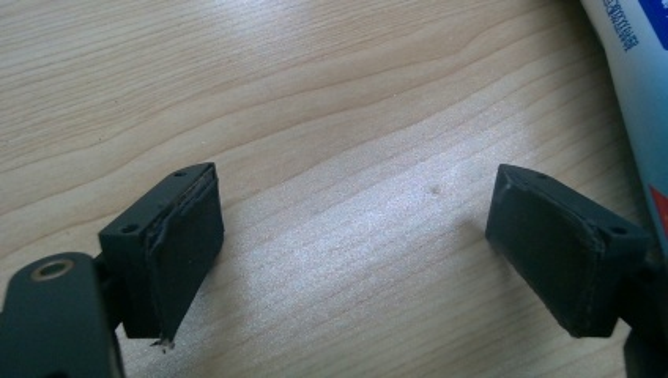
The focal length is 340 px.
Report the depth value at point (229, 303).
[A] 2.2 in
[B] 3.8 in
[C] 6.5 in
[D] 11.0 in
[B]
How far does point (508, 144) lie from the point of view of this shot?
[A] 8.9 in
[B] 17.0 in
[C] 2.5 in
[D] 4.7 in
[D]
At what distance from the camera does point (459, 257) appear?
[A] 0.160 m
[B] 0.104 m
[B]
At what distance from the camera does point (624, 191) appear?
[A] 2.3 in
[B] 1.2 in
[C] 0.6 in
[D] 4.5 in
[D]
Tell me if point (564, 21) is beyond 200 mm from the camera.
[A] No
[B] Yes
[A]
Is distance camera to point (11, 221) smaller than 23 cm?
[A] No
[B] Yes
[B]
